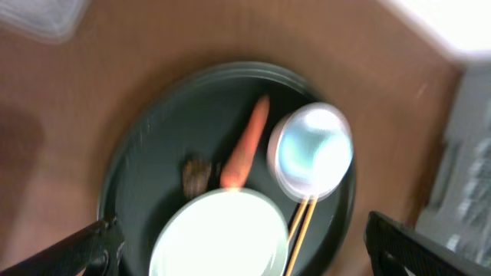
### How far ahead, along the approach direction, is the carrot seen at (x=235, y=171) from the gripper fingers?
Approx. 18.7 centimetres.

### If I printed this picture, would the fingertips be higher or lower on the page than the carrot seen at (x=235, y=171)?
Lower.

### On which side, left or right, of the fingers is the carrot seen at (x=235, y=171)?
Left.

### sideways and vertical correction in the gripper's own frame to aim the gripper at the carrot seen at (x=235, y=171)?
1.3 centimetres to the left, then 9.9 centimetres down.

